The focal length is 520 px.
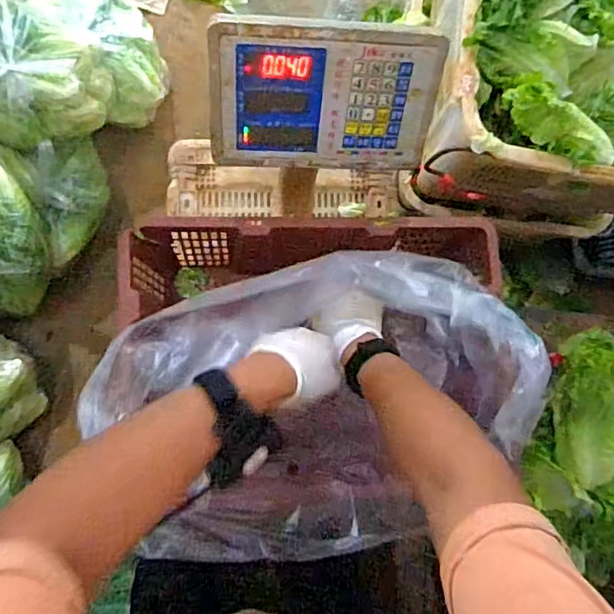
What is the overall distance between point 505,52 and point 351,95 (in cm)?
37.2

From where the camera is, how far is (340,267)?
1.634ft

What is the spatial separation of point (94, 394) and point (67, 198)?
833 mm

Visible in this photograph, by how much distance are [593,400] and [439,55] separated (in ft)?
1.881

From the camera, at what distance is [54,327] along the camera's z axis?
1.273 meters

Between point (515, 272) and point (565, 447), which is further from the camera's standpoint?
point (515, 272)

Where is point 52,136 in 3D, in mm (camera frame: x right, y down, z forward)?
(-557, -373, 1141)

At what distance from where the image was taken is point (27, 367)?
3.970ft

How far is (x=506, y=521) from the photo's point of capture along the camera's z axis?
351 mm

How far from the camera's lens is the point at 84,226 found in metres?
1.225

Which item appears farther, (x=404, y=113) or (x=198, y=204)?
(x=198, y=204)

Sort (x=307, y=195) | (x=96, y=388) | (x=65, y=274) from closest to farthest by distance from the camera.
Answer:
(x=96, y=388), (x=307, y=195), (x=65, y=274)

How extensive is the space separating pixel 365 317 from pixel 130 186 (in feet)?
3.032

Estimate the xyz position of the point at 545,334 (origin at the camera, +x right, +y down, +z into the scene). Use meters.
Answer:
(0.571, 0.065, 1.249)

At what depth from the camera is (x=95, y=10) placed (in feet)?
3.909

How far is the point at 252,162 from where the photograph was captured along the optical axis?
58.6cm

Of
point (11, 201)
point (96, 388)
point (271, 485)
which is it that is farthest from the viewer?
point (11, 201)

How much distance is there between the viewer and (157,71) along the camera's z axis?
1259mm

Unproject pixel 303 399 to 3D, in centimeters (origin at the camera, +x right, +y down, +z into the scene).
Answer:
(-0.3, 7.8, 44.0)

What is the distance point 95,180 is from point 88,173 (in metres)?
0.026

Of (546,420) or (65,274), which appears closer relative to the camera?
(546,420)

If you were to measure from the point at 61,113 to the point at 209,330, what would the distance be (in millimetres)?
829

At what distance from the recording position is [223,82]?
20.53 inches
